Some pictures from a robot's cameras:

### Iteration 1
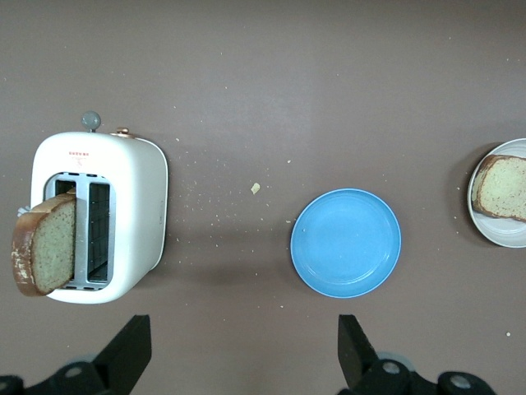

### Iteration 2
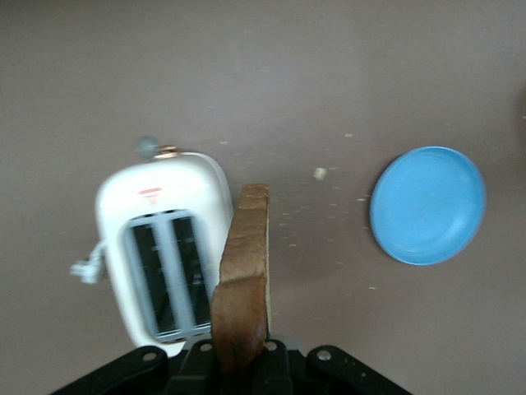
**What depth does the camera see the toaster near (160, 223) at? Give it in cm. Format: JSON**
{"estimate_cm": 33.4}

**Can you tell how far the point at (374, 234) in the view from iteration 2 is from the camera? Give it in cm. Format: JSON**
{"estimate_cm": 53.9}

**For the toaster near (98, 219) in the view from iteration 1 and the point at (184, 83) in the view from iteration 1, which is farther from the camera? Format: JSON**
{"estimate": "point at (184, 83) in the view from iteration 1"}

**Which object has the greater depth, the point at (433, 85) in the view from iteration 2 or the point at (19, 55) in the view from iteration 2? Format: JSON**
{"estimate": "point at (433, 85) in the view from iteration 2"}

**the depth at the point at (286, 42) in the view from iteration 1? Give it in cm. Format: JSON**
{"estimate_cm": 53.9}

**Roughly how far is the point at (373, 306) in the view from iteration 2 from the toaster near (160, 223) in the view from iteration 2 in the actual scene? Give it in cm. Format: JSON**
{"estimate_cm": 41.4}

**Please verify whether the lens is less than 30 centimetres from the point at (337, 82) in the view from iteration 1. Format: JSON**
{"estimate": false}

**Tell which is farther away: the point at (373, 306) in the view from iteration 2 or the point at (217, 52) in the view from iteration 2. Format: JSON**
{"estimate": "point at (373, 306) in the view from iteration 2"}

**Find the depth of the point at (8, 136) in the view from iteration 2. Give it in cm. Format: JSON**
{"estimate_cm": 44.3}

